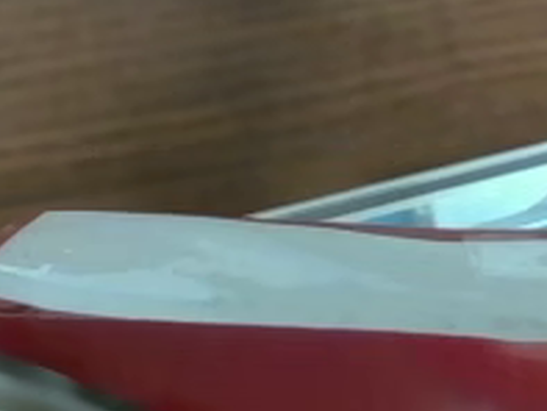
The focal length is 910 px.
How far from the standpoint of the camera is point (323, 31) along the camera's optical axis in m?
0.268

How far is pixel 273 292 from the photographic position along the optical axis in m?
0.065

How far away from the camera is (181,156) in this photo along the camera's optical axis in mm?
253

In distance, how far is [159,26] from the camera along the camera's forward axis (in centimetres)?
26.5

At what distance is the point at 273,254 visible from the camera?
7.3 centimetres

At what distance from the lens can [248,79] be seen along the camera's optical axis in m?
0.261

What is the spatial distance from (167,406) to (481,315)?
0.076 ft

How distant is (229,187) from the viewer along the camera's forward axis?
251mm

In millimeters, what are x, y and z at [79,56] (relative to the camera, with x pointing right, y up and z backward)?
(-53, 40, -260)

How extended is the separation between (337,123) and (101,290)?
0.653 ft

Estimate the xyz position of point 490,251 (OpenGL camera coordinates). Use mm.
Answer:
(19, -4, -77)

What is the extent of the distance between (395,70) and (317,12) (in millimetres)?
28

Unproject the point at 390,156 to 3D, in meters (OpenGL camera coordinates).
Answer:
(0.034, 0.013, -0.257)

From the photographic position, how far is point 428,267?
0.072 m

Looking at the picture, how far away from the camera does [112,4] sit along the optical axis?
0.872 ft

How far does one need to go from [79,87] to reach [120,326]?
0.675ft
